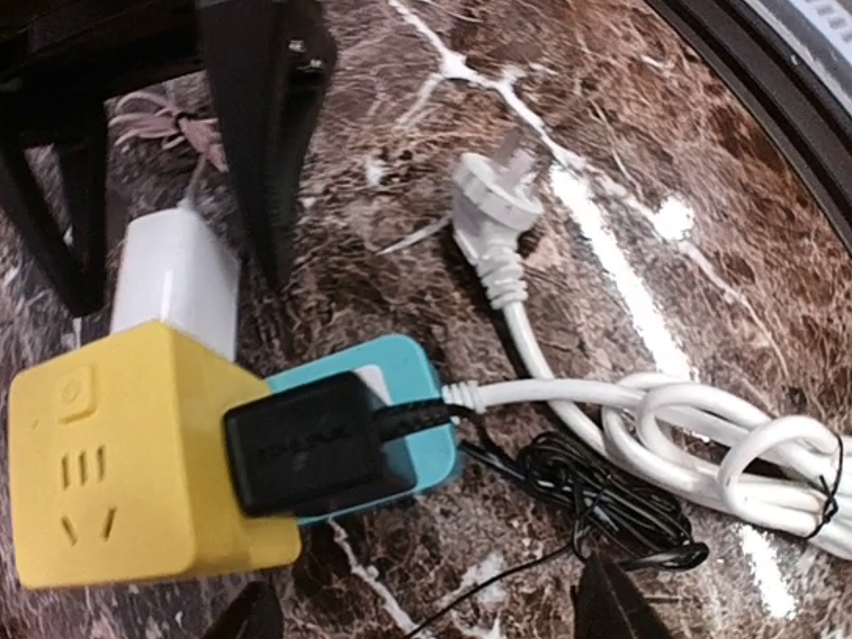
Q1. gripper needs to line up with the white plug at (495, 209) — move left or right?
A1. Right.

Q2. To end up at the white plug, should the black adapter be nudged left or right?
A2. Right.

Q3. Judging by the photo, is the yellow cube socket more to the left or more to the right than the teal power strip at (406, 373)?
A3. Left.

Q4. With respect to the camera, is the yellow cube socket moved farther or closer when it's brought to the white plug?
A4. Farther.

Q5. To reach where the teal power strip sits, must the black adapter move closer to the camera or farther from the camera?
A5. Farther.

Q6. Measured from the white plug, is the black adapter up or down in the camera frame?
A6. Down.

Q7. Assuming the teal power strip stays put, should the yellow cube socket be carried down or up in the picture to reach it?
A7. Up.

